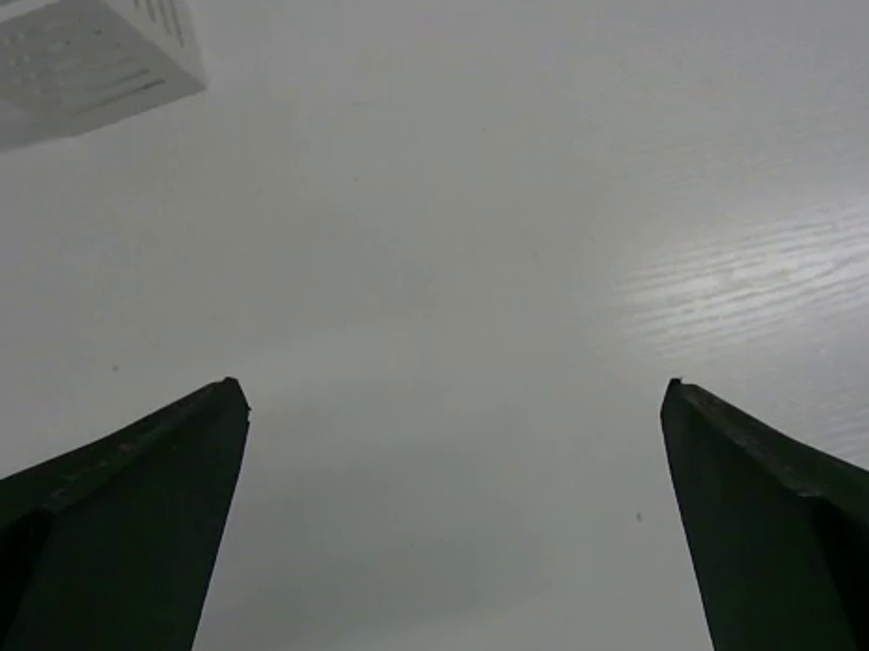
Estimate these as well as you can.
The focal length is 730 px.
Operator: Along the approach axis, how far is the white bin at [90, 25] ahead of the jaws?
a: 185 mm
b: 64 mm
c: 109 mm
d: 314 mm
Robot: a: 185 mm
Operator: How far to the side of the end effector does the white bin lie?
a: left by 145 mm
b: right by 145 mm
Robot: a: left by 145 mm
